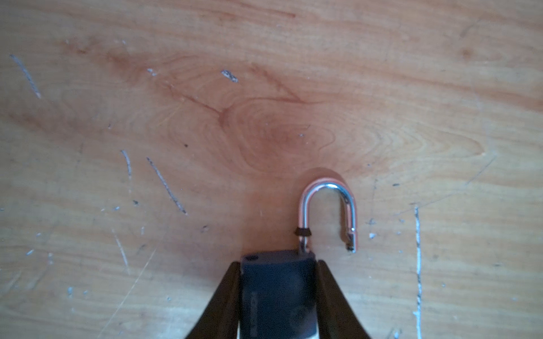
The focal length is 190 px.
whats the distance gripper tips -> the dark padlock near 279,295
0.9 cm
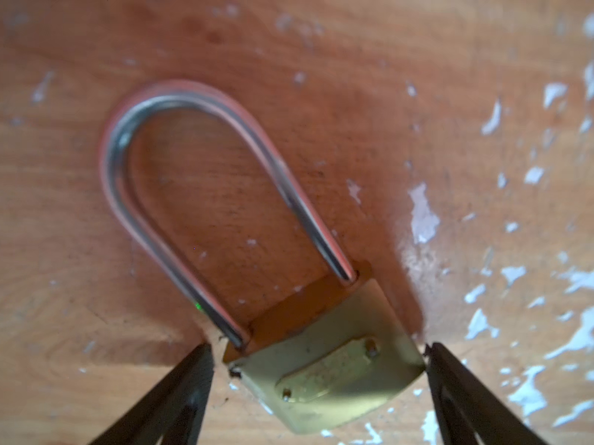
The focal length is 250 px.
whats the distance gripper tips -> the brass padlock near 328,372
1.7 cm
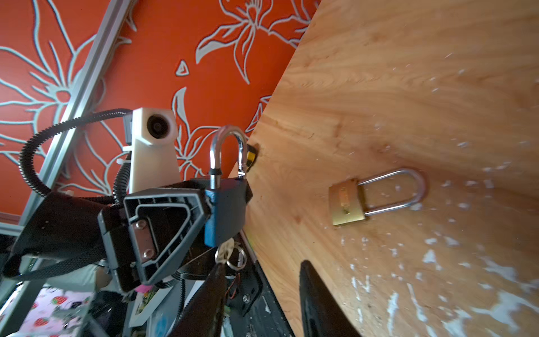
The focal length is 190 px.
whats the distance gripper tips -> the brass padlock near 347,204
20.5 cm
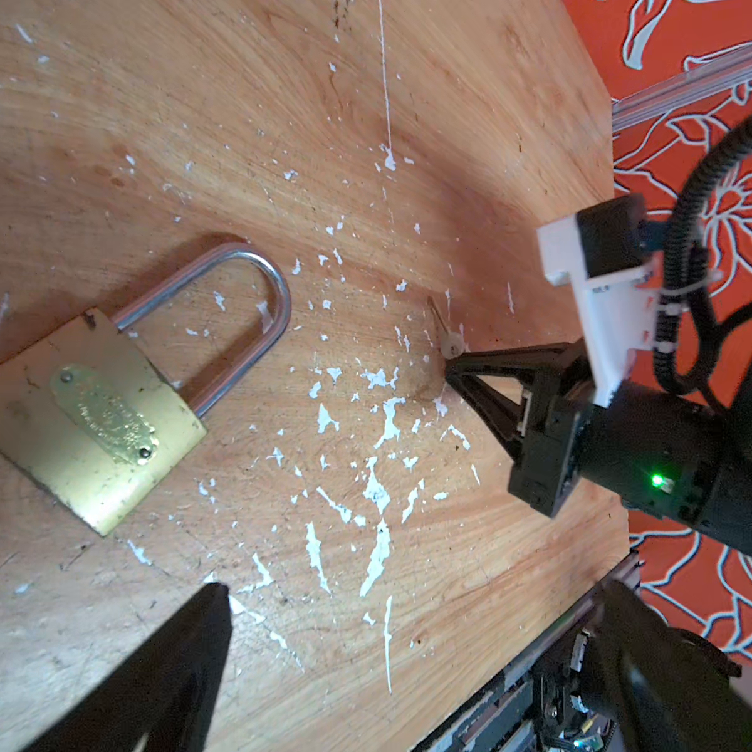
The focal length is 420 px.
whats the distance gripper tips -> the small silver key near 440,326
22.8 cm
